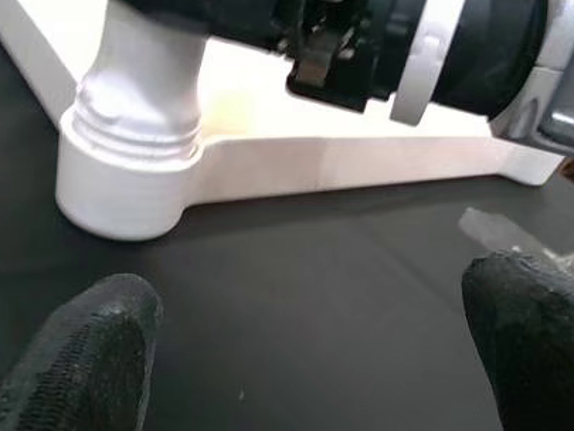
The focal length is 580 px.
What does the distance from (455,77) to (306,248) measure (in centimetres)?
15.2

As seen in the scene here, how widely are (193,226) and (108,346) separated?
20.1 centimetres

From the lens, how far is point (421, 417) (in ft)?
0.760

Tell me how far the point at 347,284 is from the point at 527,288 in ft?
0.683

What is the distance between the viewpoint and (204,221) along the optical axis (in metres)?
0.283

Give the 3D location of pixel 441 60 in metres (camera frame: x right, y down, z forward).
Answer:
(0.042, -0.042, 0.159)

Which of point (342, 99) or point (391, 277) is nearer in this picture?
point (342, 99)

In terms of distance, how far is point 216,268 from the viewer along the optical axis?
0.259m

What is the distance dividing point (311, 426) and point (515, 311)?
143mm

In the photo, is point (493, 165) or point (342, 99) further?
point (493, 165)

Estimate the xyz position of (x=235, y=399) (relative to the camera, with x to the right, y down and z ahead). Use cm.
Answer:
(-1.8, 6.6, 20.5)

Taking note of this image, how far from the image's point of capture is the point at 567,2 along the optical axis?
0.144m

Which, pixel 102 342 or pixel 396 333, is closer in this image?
pixel 102 342

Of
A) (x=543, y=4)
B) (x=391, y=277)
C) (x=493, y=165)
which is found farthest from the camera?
(x=493, y=165)

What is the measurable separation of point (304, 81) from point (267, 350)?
11.0cm

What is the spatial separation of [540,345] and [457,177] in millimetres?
397

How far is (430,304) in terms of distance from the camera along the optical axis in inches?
11.86

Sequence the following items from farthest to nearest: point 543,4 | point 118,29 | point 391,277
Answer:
point 391,277 → point 118,29 → point 543,4

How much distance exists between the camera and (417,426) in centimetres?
22.7

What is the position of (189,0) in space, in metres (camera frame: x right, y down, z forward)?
(-0.030, -0.065, 0.175)

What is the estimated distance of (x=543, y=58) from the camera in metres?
0.153

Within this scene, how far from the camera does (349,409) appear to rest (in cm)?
22.2

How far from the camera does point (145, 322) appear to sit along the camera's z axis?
9.2 cm
